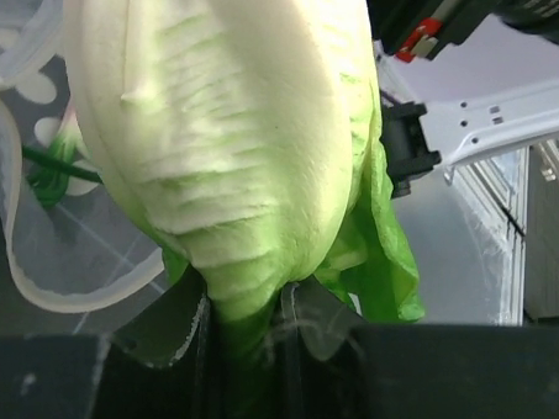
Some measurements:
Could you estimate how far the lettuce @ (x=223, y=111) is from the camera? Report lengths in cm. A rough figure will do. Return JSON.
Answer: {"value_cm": 10}
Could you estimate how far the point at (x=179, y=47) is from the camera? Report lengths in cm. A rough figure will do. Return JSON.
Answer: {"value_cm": 9}
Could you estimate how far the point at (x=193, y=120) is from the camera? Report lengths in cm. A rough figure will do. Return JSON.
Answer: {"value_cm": 10}
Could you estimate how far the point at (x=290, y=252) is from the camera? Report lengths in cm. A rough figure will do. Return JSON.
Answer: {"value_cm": 10}
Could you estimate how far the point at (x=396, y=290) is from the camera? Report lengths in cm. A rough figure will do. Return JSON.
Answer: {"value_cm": 14}
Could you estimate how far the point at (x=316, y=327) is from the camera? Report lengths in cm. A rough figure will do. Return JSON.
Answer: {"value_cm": 8}
